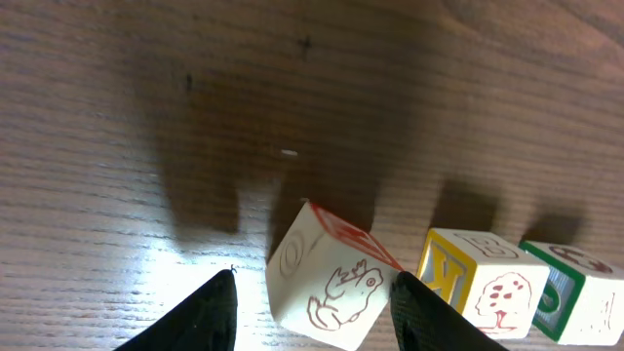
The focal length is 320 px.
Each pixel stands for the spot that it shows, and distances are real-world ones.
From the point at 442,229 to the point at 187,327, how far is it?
0.100 metres

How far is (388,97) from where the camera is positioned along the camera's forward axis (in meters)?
0.111

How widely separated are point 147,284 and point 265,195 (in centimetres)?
5.1

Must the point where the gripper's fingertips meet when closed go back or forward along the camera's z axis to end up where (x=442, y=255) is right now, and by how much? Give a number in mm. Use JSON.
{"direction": "forward", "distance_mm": 23}

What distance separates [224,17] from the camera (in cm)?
9.3

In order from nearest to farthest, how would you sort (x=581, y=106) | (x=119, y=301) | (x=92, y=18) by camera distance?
(x=92, y=18) → (x=119, y=301) → (x=581, y=106)

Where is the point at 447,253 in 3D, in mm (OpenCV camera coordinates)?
(49, 28, 116)

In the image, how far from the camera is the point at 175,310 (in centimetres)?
6.8

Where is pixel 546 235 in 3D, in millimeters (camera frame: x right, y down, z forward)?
(106, 27, 144)

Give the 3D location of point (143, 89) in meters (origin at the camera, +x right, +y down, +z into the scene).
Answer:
(-0.051, -0.026, 0.094)

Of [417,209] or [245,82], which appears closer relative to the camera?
[245,82]

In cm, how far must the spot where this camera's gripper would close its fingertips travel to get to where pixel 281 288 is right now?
0.9

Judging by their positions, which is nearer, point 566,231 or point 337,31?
point 337,31

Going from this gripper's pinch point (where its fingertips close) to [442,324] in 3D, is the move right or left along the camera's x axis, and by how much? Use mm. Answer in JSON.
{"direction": "right", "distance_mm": 27}

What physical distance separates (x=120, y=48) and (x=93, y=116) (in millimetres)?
22

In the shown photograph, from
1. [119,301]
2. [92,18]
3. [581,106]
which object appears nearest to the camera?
[92,18]

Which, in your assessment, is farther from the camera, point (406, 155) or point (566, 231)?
point (566, 231)

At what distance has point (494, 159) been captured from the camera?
0.127 meters

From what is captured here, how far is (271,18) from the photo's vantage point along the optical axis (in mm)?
96

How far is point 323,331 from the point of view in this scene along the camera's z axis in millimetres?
91

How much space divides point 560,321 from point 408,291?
83mm

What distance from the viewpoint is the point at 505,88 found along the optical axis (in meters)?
0.120

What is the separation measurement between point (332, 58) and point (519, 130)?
3.22 inches

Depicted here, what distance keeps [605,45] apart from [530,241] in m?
0.085

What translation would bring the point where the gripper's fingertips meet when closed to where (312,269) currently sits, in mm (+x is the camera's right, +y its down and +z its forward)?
(0, -8, -7)

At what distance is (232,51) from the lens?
9.6 cm

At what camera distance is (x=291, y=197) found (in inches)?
4.41
